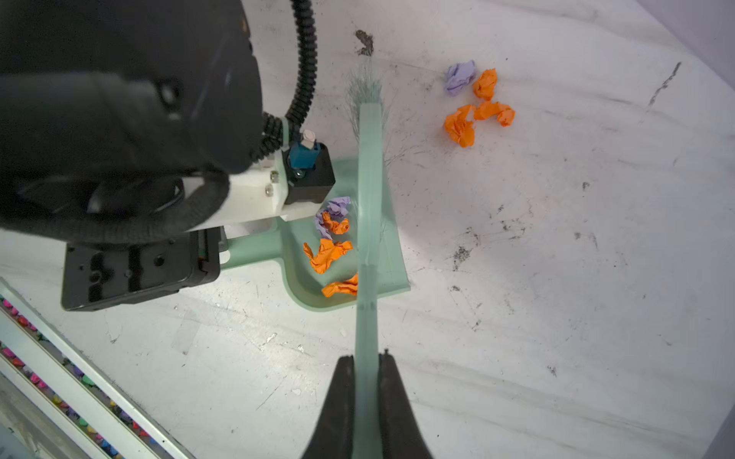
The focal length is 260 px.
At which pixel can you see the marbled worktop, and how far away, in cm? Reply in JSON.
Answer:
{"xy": [557, 278], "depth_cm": 29.5}

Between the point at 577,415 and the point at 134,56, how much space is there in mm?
434

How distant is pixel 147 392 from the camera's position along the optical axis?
0.261m

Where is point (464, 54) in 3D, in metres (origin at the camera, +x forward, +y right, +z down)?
(0.307, 0.121, -0.186)

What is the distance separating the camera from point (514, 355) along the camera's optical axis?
286 millimetres

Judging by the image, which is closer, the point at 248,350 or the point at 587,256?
the point at 248,350

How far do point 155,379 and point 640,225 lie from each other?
0.560 metres

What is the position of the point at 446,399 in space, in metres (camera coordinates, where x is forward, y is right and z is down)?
(0.278, 0.090, 0.180)

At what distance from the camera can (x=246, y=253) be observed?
0.244 metres

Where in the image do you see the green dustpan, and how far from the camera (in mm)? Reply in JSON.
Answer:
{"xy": [302, 278], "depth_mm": 269}

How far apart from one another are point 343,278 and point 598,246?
296 mm

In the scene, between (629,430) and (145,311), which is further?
(629,430)

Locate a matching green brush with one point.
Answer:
[369, 159]

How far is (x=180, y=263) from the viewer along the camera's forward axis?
0.138 meters

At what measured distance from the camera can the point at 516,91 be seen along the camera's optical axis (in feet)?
1.009

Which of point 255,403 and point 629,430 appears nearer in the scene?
point 255,403

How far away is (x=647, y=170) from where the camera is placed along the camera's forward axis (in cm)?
31.0

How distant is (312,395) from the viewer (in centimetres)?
27.1

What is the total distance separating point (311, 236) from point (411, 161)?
136 mm

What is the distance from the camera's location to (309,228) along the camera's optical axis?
27.8 cm
